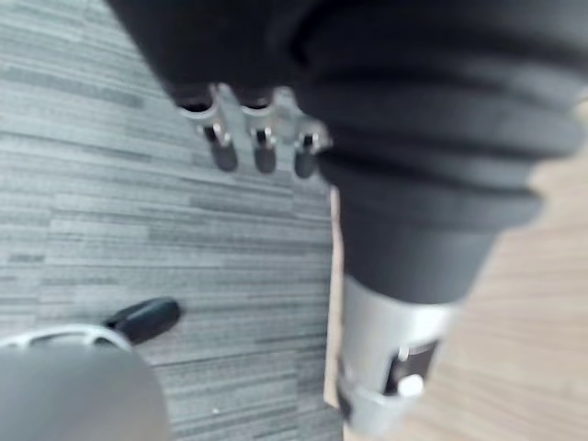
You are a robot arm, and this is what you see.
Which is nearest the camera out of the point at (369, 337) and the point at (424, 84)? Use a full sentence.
Between the point at (369, 337) and the point at (424, 84), the lens is nearest to the point at (424, 84).

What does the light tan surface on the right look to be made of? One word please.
Wood

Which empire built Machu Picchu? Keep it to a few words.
The Inca Empire

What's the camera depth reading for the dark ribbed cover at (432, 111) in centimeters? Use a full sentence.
Measured from the camera, the dark ribbed cover at (432, 111) is 4 cm away.

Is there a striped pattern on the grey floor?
Yes, the grey floor has a streaky striped pattern.

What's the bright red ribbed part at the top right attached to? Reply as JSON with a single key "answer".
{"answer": "The ribbed part is black or dark grey, not red, and it sits above a silver cylindrical section."}

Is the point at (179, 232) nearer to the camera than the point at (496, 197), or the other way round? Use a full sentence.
Checking the point at (496, 197) against the point at (179, 232), the one with less depth is the point at (496, 197).

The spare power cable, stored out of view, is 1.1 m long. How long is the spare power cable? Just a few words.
1.1 m

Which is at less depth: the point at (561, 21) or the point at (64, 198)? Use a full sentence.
In the depth comparison of the point at (561, 21) and the point at (64, 198), the closer one is the point at (561, 21).

